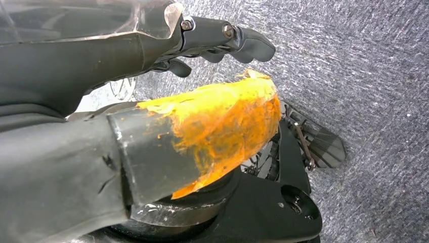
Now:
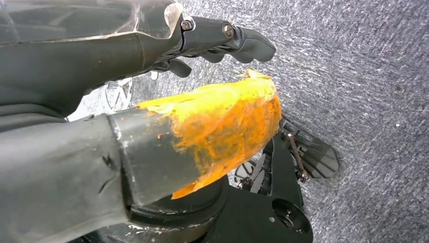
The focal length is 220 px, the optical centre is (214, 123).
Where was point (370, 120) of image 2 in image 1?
[379, 109]
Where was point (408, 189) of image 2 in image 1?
[415, 180]
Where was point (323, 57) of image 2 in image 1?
[333, 44]
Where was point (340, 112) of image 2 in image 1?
[349, 101]
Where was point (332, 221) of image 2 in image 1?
[336, 211]
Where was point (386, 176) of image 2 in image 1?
[394, 167]
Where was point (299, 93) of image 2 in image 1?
[307, 82]
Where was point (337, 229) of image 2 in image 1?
[341, 218]
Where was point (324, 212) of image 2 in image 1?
[328, 202]
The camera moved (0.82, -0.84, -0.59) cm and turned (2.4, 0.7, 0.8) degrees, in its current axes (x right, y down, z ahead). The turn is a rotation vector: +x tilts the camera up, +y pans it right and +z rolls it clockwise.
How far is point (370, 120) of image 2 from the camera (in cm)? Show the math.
In image 1: (379, 109)
Lens distortion: small
Without the rotation = (379, 109) rotated by (-2.4, -0.7, -0.8) degrees = (374, 116)
Shift in x = 374 − 370 = 4 px, too small to triangulate
Depth by eye ≈ 51.7 cm
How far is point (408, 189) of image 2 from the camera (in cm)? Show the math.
In image 1: (415, 180)
Lens distortion: small
Without the rotation = (415, 180) rotated by (-2.4, -0.7, -0.8) degrees = (413, 186)
Shift in x = 413 − 408 = 5 px, too small to triangulate
Depth by eye ≈ 48.4 cm
